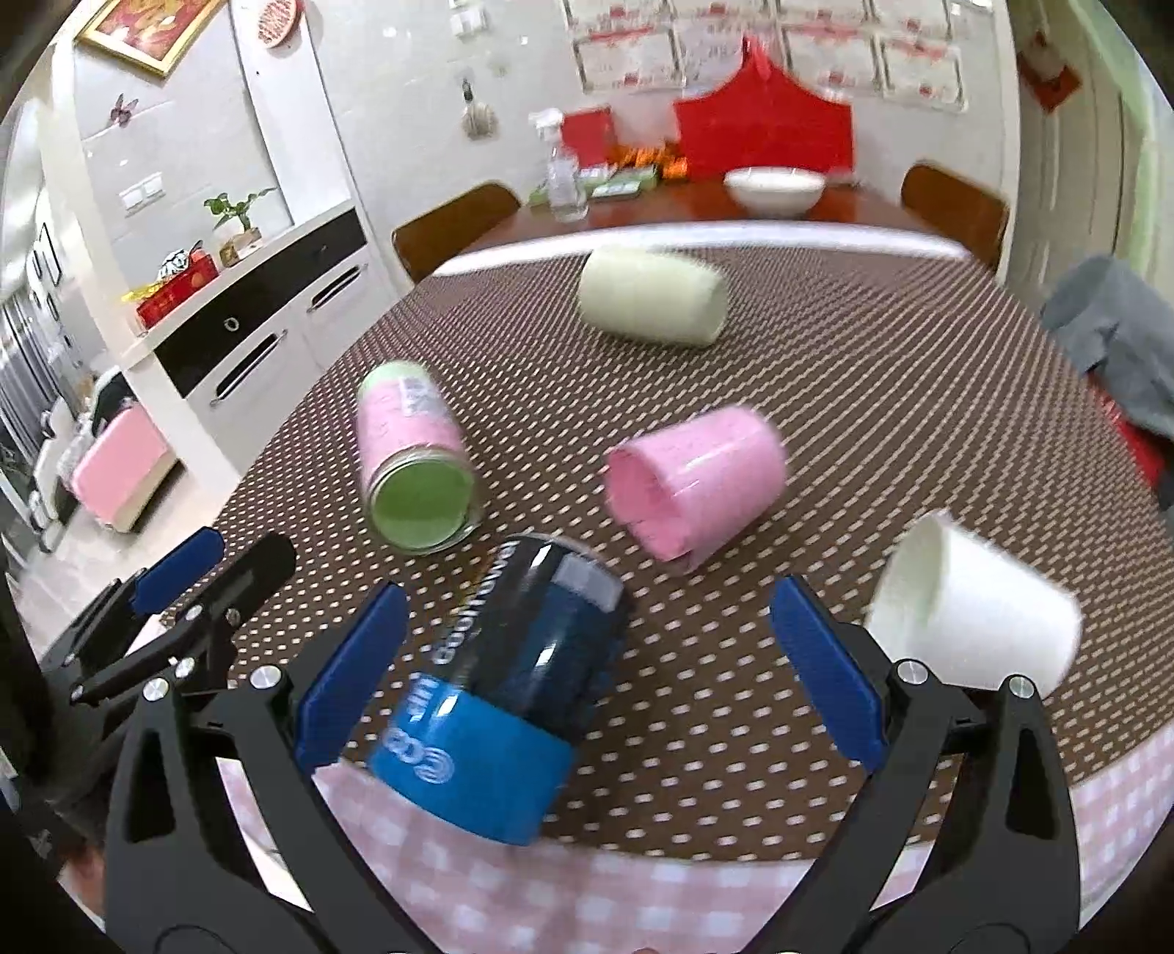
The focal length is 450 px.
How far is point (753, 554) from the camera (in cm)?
21.5
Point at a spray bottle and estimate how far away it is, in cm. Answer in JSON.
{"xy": [562, 180], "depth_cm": 71.5}
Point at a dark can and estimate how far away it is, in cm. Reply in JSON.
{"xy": [514, 676], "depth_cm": 13.1}
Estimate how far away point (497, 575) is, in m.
0.16
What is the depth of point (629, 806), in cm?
13.7
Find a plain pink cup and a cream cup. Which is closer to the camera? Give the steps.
Plain pink cup: pixel (698, 478), depth ~ 18.4 cm
Cream cup: pixel (650, 294), depth ~ 32.5 cm
Depths: 18.4 < 32.5
Closer to the camera: plain pink cup
